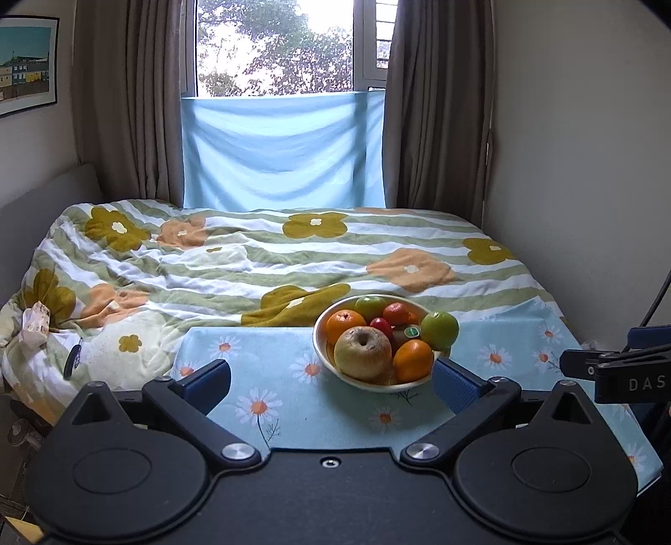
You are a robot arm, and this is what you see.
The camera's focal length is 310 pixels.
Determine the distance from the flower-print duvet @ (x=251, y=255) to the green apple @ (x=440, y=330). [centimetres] Roughly 82.6 centimetres
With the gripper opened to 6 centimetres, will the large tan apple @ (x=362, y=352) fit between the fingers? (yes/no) No
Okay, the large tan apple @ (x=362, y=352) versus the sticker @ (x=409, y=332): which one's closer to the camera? The large tan apple
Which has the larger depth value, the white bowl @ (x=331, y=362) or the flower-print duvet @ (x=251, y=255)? The flower-print duvet
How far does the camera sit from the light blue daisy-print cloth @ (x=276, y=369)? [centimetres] Roughly 43.4 centimetres
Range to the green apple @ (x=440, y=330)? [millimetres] Roughly 401 millimetres
